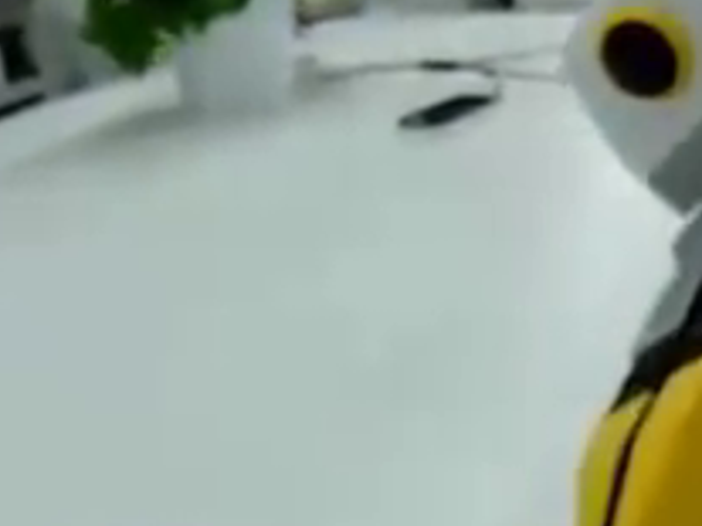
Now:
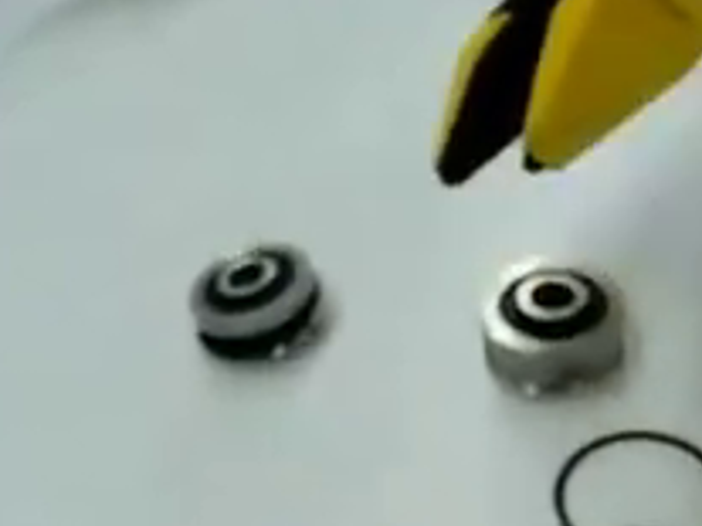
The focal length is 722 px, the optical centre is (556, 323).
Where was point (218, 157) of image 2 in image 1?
[157, 374]
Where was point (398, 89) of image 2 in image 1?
[385, 303]
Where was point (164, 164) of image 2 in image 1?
[96, 372]
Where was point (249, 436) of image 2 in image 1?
out of view
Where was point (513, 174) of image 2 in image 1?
[523, 441]
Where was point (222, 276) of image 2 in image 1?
out of view
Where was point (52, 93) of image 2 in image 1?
[12, 252]
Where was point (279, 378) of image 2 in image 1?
out of view
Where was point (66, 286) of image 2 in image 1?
out of view
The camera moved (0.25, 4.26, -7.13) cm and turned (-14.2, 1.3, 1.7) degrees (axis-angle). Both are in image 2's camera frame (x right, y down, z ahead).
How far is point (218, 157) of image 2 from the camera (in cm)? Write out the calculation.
In image 1: (157, 374)
Lens distortion: too large to triangulate
Estimated depth ≈ 31.1 cm
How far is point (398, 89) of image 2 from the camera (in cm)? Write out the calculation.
In image 1: (385, 303)
Lens distortion: too large to triangulate
Estimated depth ≈ 35.6 cm
